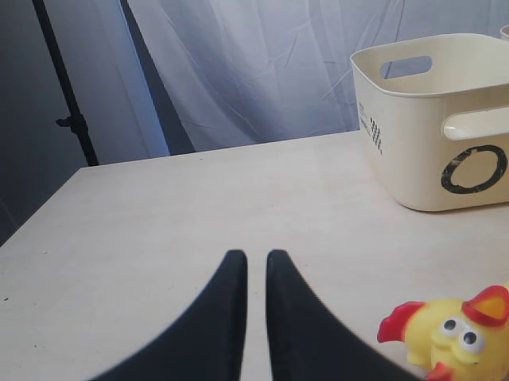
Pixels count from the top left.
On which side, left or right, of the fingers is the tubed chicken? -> I'd say right.
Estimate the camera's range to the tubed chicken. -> It's roughly 23.1 centimetres from the lens.
